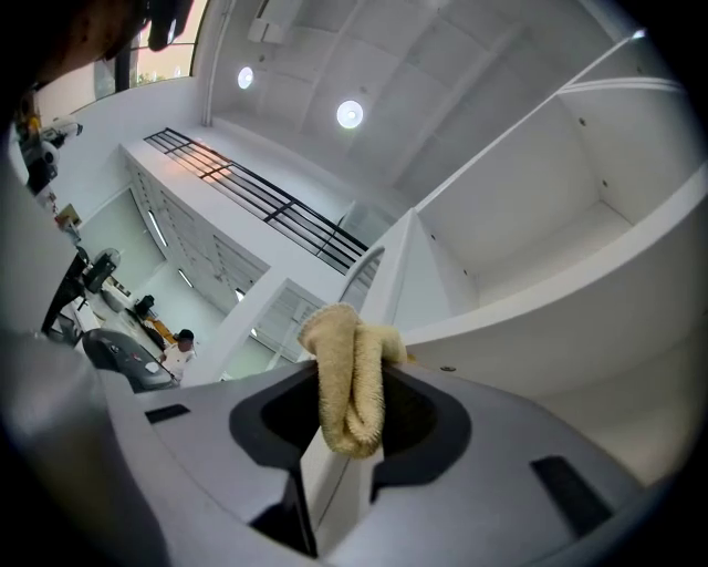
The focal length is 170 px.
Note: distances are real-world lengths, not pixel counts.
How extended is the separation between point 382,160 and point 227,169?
9.979 ft

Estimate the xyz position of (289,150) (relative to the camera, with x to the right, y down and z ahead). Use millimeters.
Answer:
(-1391, -2749, 2896)

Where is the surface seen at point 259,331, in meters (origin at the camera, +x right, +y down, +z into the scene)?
(-2.801, 1.543, 4.402)

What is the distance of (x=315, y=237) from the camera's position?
8.539 ft

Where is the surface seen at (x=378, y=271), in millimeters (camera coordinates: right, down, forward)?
(40, -12, 273)

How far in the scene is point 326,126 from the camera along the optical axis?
2.56 meters

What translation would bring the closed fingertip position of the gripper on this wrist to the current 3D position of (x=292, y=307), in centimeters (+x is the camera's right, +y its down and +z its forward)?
(-94.2, 37.6, 233.7)

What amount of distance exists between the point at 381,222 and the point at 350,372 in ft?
12.53

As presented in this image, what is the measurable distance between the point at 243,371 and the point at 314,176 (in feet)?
20.09

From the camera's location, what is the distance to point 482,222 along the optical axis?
11.30 inches

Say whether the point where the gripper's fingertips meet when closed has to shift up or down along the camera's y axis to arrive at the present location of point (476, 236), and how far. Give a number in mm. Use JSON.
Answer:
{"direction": "up", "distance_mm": 146}

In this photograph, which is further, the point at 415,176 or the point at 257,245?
the point at 415,176

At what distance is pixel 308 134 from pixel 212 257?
307.9 cm

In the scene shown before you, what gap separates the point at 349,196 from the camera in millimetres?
3384

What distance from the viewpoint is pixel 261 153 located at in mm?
2810

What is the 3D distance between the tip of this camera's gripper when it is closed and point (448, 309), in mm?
212

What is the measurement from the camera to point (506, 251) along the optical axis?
291mm

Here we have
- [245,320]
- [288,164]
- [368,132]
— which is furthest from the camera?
[288,164]

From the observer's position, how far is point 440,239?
1.151ft

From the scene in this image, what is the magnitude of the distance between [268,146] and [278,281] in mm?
3179

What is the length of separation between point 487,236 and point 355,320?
366 millimetres

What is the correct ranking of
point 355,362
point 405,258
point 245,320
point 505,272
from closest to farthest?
point 355,362 → point 405,258 → point 505,272 → point 245,320

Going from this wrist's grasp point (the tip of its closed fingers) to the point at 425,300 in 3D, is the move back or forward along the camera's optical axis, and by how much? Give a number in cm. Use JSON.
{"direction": "forward", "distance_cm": 11.5}

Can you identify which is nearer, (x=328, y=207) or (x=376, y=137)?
(x=376, y=137)

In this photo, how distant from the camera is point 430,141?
7.826 ft

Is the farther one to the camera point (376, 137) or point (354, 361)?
point (376, 137)

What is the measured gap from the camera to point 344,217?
3494 millimetres
